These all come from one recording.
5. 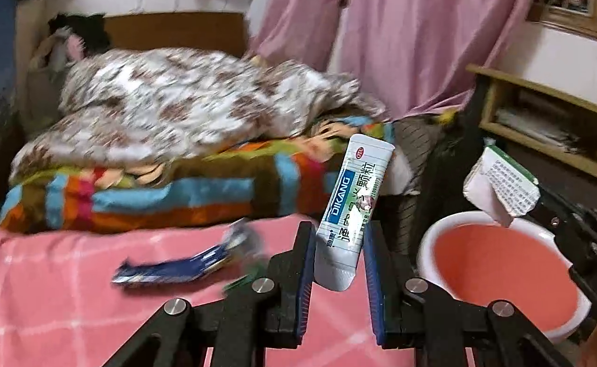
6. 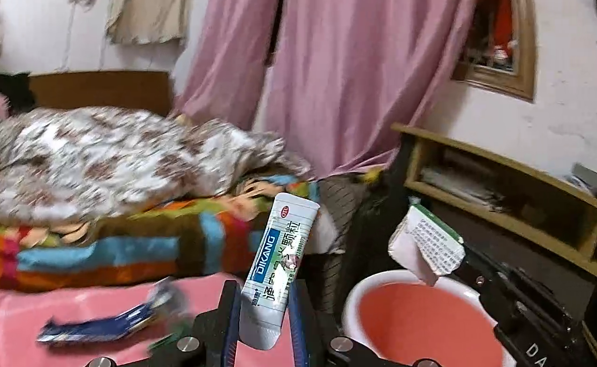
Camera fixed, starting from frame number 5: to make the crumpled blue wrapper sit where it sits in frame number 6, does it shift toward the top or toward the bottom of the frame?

toward the bottom

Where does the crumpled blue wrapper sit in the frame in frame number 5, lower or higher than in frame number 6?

higher

